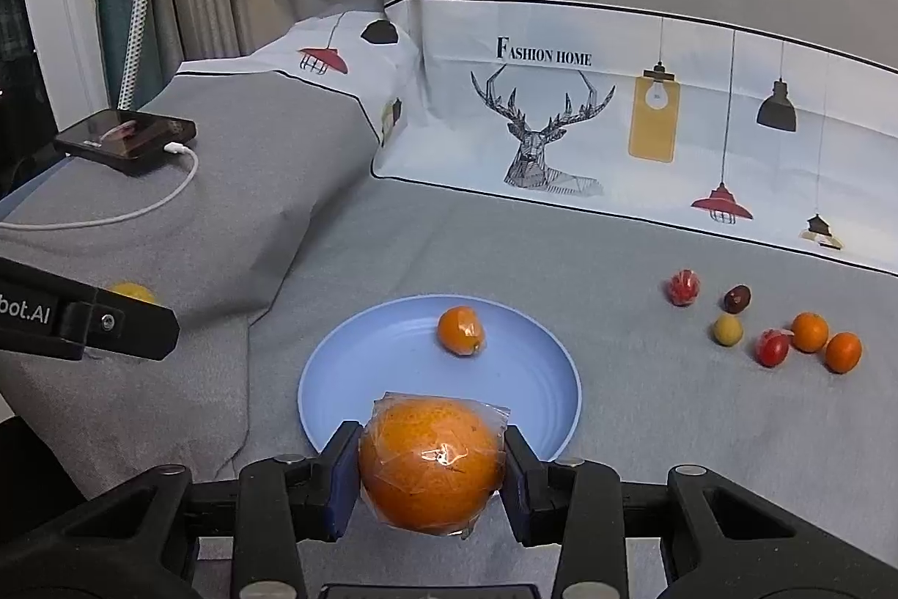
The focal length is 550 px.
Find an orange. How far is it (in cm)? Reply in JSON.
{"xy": [429, 457], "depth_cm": 11.9}
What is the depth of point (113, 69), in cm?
85.5
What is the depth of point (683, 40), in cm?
59.4
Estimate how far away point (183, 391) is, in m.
0.361
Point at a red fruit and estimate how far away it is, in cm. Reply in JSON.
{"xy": [685, 284], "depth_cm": 46.6}
